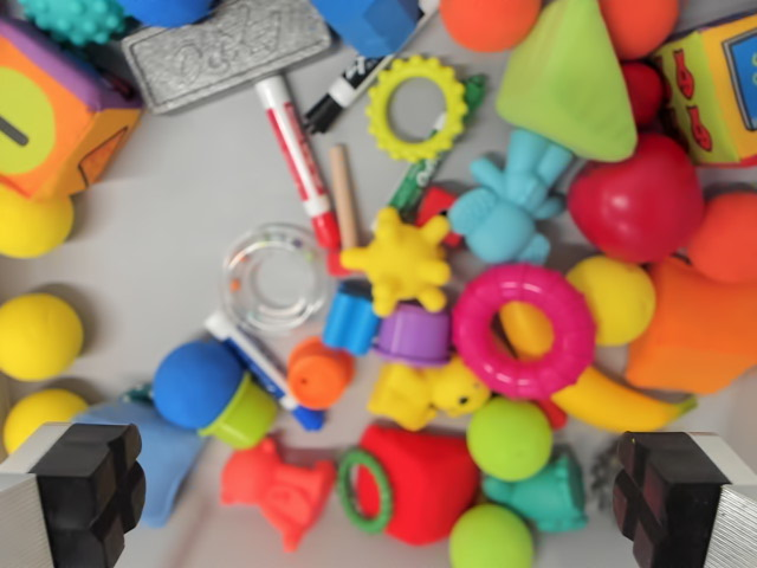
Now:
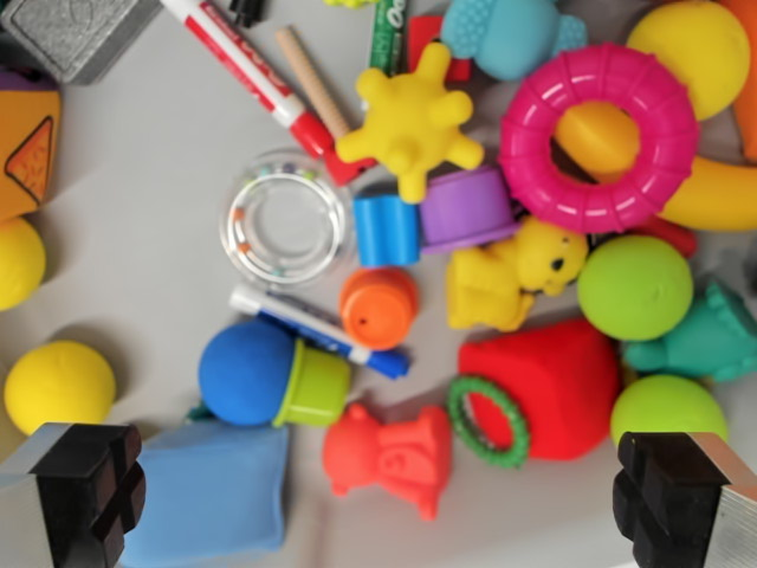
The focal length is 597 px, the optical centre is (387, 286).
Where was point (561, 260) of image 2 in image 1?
[466, 399]
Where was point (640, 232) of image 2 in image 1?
[530, 401]
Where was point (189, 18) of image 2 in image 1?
[271, 110]
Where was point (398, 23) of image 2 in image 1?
[423, 182]
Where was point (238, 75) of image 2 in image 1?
[290, 164]
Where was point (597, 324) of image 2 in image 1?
[473, 454]
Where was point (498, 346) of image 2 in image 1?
[397, 438]
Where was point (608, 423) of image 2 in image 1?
[451, 528]
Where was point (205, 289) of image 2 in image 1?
[188, 301]
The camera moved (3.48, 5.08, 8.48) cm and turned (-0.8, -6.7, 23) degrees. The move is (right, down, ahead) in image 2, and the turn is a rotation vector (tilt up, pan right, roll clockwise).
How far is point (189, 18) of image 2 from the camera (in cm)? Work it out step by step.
Match in image 1: (271, 110)
Lens distortion: small
With the camera's turn undone = (271, 110) rotated by (0.8, 6.7, -23) degrees = (280, 150)
Shift in y = 150 − 18 = 132 px
Pixels from centre = 150 − 286 = -136 px
Depth = (focal length × move down − pixels from centre × move ahead) / shift = (597 × 5.08 − (-136) × 8.48) / 132 = (3032.76 − (-1153.28)) / 132 = 4186.04 / 132 = 31.7 cm
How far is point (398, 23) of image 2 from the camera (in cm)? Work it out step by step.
Match in image 1: (423, 182)
Lens distortion: small
With the camera's turn undone = (423, 182) rotated by (0.8, 6.7, -23) degrees = (446, 153)
Shift in y = 153 − 23 = 130 px
Pixels from centre = 153 − 286 = -133 px
Depth = (focal length × move down − pixels from centre × move ahead) / shift = (597 × 5.08 − (-133) × 8.48) / 130 = (3032.76 − (-1127.84)) / 130 = 4160.6 / 130 = 32.0 cm
